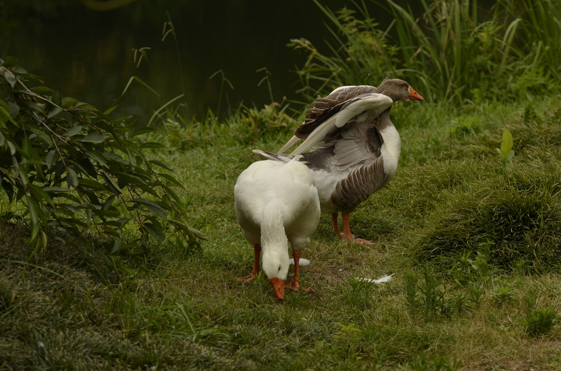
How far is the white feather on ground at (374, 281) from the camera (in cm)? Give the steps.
Edges: (354, 278), (393, 274)
Actual size ≈ 26.0 cm
Size in pixels = √((393 - 354)² + (278 - 274)²) = 39 px
Focal length ≈ 1210 px
Depth = focal length × actual size / size in pixels = 1210 × 26.0 / 39 = 806.7 cm
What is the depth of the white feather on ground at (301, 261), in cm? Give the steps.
Edges: (289, 260), (310, 263)
Actual size ≈ 15.2 cm
Size in pixels = √((310 - 289)² + (263 - 260)²) = 21 px
Depth = focal length × actual size / size in pixels = 1210 × 15.2 / 21 = 875.8 cm
